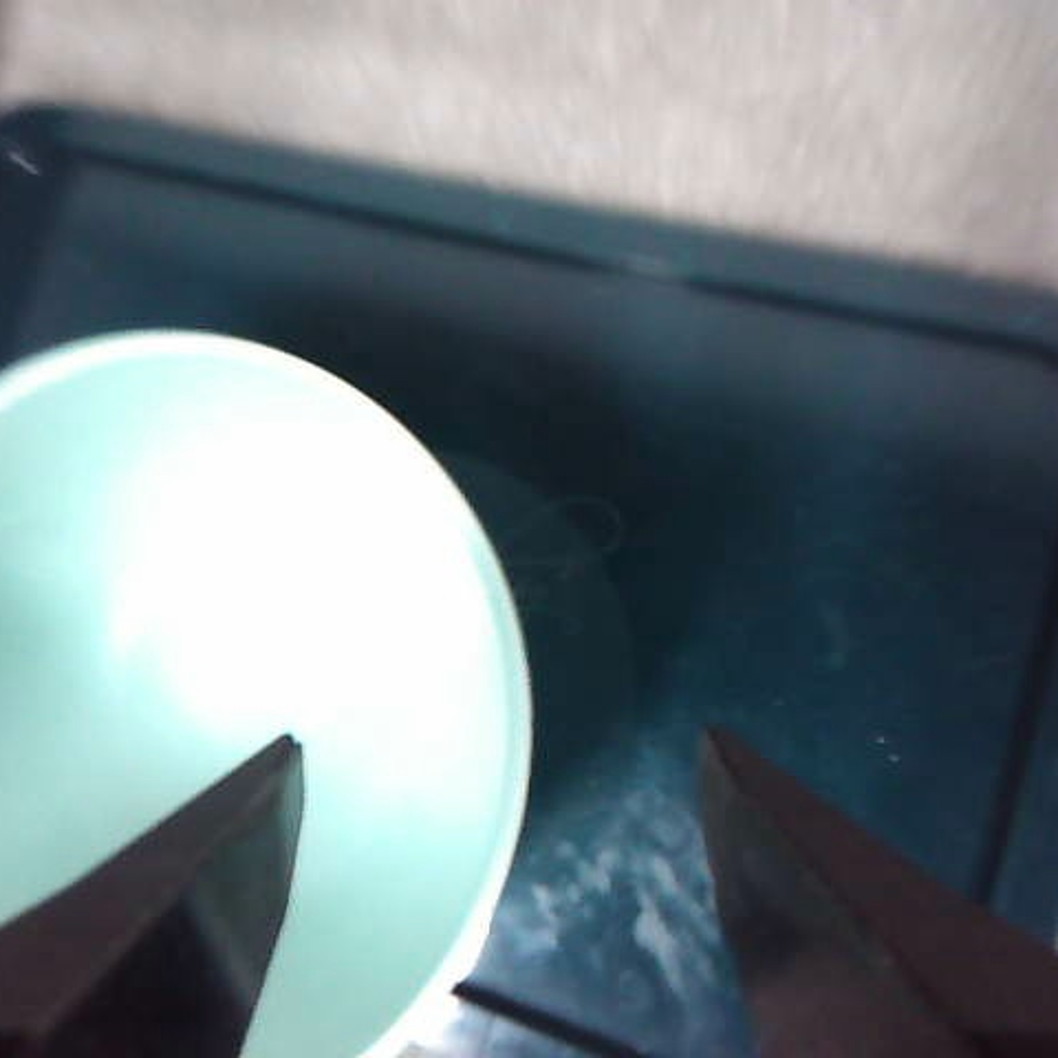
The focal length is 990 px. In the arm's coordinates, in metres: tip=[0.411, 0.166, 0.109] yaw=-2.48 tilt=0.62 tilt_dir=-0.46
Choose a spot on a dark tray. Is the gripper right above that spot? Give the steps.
Dark tray: at (827, 505)
Where the gripper would land: (536, 758)
Error right in the image ~ 0.041 m
Error up in the image ~ 0.045 m
Image right, in the arm's axes = (cos(yaw), sin(yaw)) = (cos(-2.48), sin(-2.48)) = (-0.789, -0.614)
Image up, in the arm's axes = (-sin(yaw), cos(yaw)) = (0.614, -0.789)
Move = error right * image right + error up * image up = 0.041 * (-0.789, -0.614) + 0.045 * (0.614, -0.789) = (-0.005, -0.061) m
Target = tip + move = (0.411, 0.166) + (-0.005, -0.061) = (0.406, 0.105) m
Length of the move = sqrt((-0.005)**2 + (-0.061)**2) = 0.061 m
Lined up (within 0.02 m)? 0.061 >= 0.02, so no
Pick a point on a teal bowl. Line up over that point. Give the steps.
Teal bowl: at (162, 552)
Where the gripper would land: (536, 758)
Error right in the image ~ -0.089 m
Error up in the image ~ 0.037 m
Image right, in the arm's axes = (cos(yaw), sin(yaw)) = (cos(-2.48), sin(-2.48)) = (-0.789, -0.614)
Image up, in the arm's axes = (-sin(yaw), cos(yaw)) = (0.614, -0.789)
Move = error right * image right + error up * image up = -0.089 * (-0.789, -0.614) + 0.037 * (0.614, -0.789) = (0.093, 0.025) m
Target = tip + move = (0.411, 0.166) + (0.093, 0.025) = (0.504, 0.191) m
Length of the move = sqrt(0.093**2 + 0.025**2) = 0.096 m
Lined up before moving (within 0.02 m)? 0.096 >= 0.02, so no
